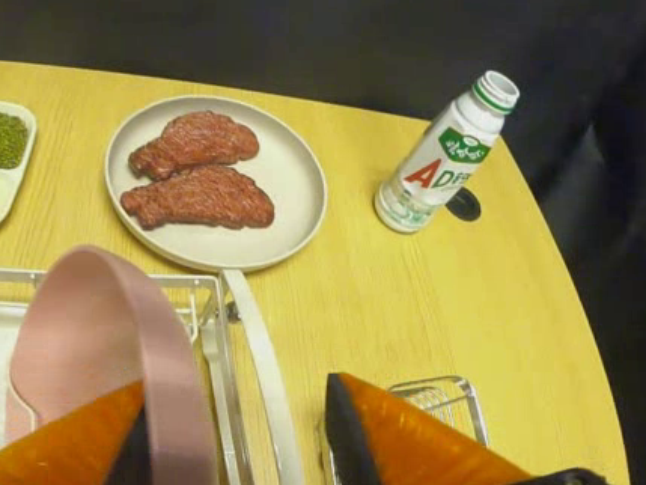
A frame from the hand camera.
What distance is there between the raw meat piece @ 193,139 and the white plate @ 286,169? roughly 99 mm
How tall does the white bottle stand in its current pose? roughly 193 mm
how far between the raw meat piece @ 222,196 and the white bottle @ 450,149 roughly 205 mm
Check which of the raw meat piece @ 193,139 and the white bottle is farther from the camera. the raw meat piece
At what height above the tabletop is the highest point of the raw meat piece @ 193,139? roughly 28 mm
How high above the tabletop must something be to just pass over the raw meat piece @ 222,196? roughly 25 mm
